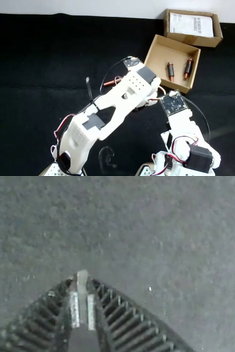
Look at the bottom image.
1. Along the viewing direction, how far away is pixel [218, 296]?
It's roughly 0.16 m from the lens.
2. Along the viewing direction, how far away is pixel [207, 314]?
0.17 m from the camera.
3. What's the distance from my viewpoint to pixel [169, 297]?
It's about 0.17 m away.
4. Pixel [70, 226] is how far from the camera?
That's 0.15 m.
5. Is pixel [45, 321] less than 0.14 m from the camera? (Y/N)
Y.
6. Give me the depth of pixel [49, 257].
The camera is 0.16 m from pixel [49, 257].
